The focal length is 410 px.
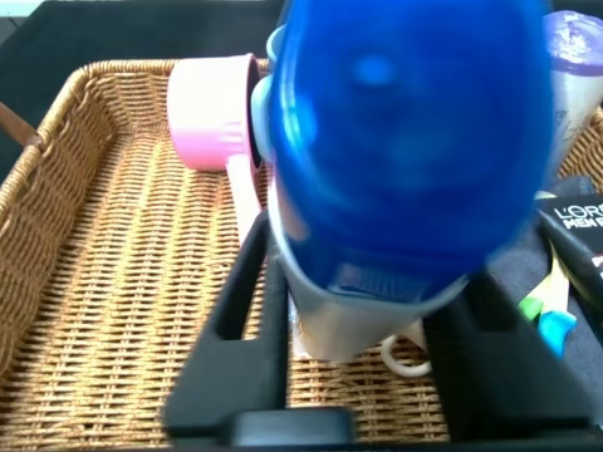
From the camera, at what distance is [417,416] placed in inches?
8.62

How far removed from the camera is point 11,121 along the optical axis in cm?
24.4

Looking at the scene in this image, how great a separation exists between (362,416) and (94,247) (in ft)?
0.68

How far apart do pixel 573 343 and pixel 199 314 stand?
21.6cm

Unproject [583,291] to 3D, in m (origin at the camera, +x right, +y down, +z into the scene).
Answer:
(0.156, 0.036, 0.218)

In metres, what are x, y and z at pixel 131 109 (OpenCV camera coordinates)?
(-0.144, -0.099, 0.347)

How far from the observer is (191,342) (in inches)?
9.56

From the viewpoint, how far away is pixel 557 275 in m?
0.23

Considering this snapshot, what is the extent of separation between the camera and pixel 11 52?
1.518 ft

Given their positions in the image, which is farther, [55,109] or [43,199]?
[55,109]

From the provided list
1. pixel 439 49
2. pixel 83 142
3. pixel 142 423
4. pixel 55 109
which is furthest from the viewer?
pixel 83 142

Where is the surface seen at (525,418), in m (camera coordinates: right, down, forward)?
(0.036, 0.031, 0.064)

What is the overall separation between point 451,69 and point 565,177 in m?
0.28

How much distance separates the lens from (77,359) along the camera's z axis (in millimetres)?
235

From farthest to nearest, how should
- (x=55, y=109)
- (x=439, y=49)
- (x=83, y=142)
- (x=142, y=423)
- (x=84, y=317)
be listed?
(x=83, y=142), (x=55, y=109), (x=84, y=317), (x=142, y=423), (x=439, y=49)

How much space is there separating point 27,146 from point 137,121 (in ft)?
0.36

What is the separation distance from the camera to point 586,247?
218mm

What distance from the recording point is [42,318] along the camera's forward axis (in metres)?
0.25

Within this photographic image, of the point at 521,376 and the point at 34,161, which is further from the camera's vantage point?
the point at 34,161

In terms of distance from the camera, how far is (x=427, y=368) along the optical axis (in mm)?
225

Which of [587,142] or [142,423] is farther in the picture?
[587,142]

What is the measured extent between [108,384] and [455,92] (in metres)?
0.24

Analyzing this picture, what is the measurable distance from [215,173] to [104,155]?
0.10 m
